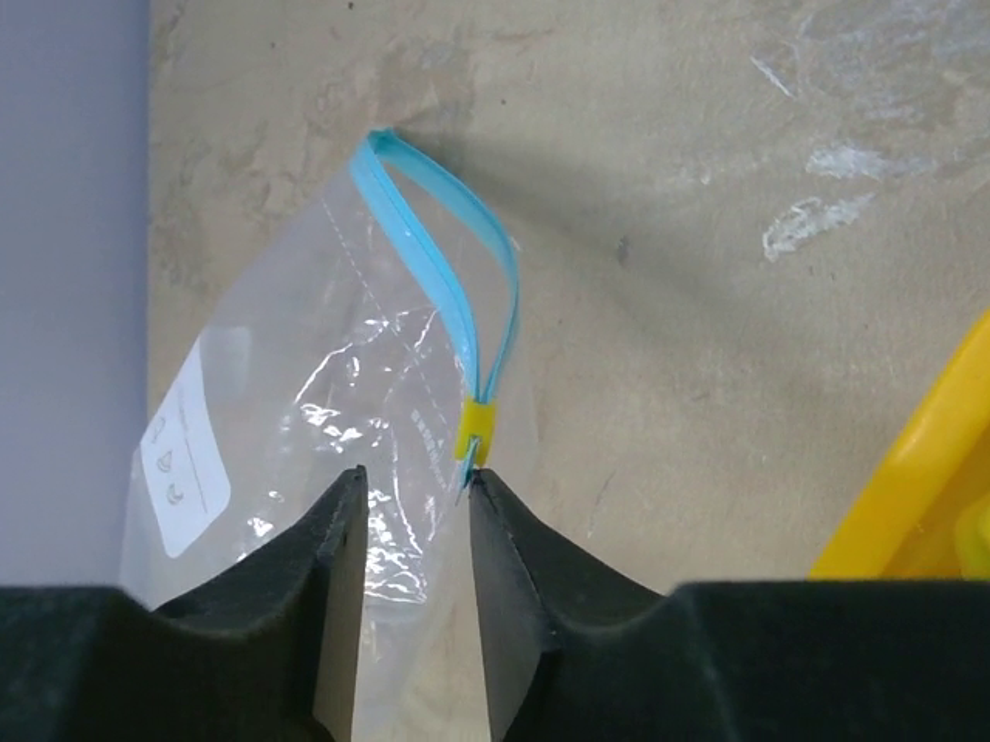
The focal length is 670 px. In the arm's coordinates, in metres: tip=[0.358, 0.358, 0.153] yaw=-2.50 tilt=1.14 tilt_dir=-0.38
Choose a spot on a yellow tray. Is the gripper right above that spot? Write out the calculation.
Yellow tray: at (986, 432)
Where the gripper would land: (702, 472)
Gap right in the image ≈ 0.088 m
Gap up in the image ≈ 0.014 m
Image right, in the arm's axes = (cos(yaw), sin(yaw)) = (cos(-2.50), sin(-2.50)) = (-0.801, -0.598)
Image up, in the arm's axes = (-sin(yaw), cos(yaw)) = (0.598, -0.801)
Move = gap right · image right + gap up · image up = 0.088 · (-0.801, -0.598) + 0.014 · (0.598, -0.801) = (-0.062, -0.064) m
New position = tip + move = (0.358, 0.358) + (-0.062, -0.064) = (0.296, 0.294) m
Length of the move = √((-0.062)² + (-0.064)²) = 0.089 m
Lined up (within 0.02 m)? 0.089 ≥ 0.02, so no
